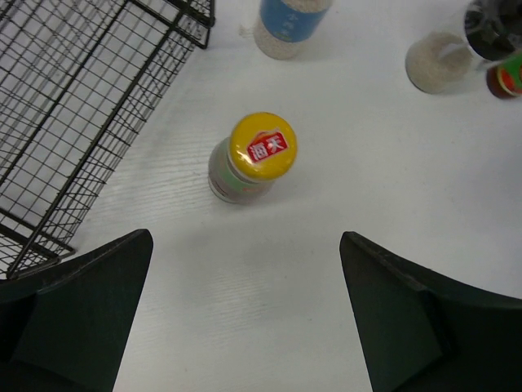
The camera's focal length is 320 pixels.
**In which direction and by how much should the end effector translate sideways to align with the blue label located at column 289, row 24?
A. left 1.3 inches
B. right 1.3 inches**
B

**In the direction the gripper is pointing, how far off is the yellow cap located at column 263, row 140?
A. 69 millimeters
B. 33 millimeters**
B

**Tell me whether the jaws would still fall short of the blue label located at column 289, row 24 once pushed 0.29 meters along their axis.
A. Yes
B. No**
B

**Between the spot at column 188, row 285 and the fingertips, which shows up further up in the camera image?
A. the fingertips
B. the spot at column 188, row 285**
A

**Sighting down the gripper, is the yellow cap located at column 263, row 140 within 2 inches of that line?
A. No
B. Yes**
B

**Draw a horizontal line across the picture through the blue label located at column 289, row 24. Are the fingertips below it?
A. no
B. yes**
B

